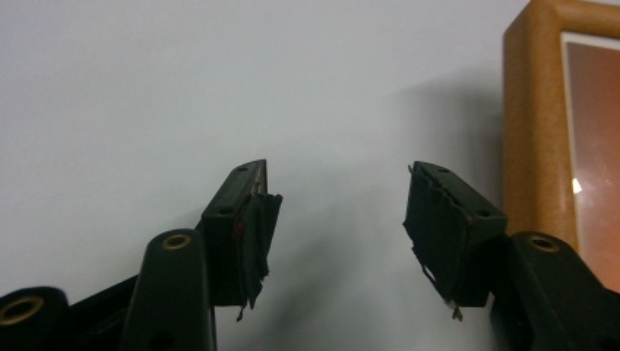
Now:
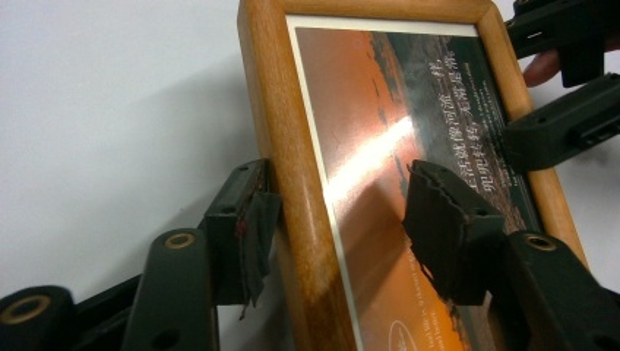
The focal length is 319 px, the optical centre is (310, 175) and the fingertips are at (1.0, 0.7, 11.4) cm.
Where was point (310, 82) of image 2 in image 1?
[576, 91]
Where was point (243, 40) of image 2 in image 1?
[510, 48]
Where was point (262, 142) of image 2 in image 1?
[512, 140]
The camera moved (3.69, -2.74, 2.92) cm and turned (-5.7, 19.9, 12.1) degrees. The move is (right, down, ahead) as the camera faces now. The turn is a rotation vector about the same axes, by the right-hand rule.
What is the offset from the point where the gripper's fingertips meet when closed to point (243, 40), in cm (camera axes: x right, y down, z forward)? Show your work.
In image 1: (510, 48)
Lens distortion: small
Corrected for the turn = (510, 48) rotated by (5.7, -19.9, -12.1) degrees = (355, 3)
Disparity in x = 355 - 243 = 112 px
Pixels from centre = 355 - 310 = 45 px
Depth = (focal length · move right - pixels from centre · move ahead) / disparity = (319 · 3.69 - 45 · 2.92) / 112 = (1177.11 - 131.4) / 112 = 1045.71 / 112 = 9.3 cm
Right of the camera = (x - centre x) · depth / focal length = (243 - 310) · 9.3 / 319 = -2.0 cm
Down from the camera = (y - centre y) · depth / focal length = (40 - 175) · 9.3 / 319 = -3.9 cm
Offset = (right, down, depth) - fingertips = (-2.0, -3.9, 9.3) - (1.0, 0.7, 11.4) = (-3.0, -4.6, -2.1) cm
Between the fingers? no
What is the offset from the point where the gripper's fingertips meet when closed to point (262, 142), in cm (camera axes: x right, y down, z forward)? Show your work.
In image 1: (512, 140)
Lens distortion: small
Corrected for the turn = (512, 140) rotated by (5.7, -19.9, -12.1) degrees = (370, 88)
Disparity in x = 370 - 262 = 108 px
Pixels from centre = 370 - 310 = 60 px
Depth = (focal length · move right - pixels from centre · move ahead) / disparity = (319 · 3.69 - 60 · 2.92) / 108 = (1177.11 - 175.2) / 108 = 1001.91 / 108 = 9.3 cm
Right of the camera = (x - centre x) · depth / focal length = (262 - 310) · 9.3 / 319 = -1.4 cm
Down from the camera = (y - centre y) · depth / focal length = (142 - 175) · 9.3 / 319 = -1.0 cm
Offset = (right, down, depth) - fingertips = (-1.4, -1.0, 9.3) - (1.0, 0.7, 11.4) = (-2.4, -1.7, -2.1) cm
Between the fingers? no
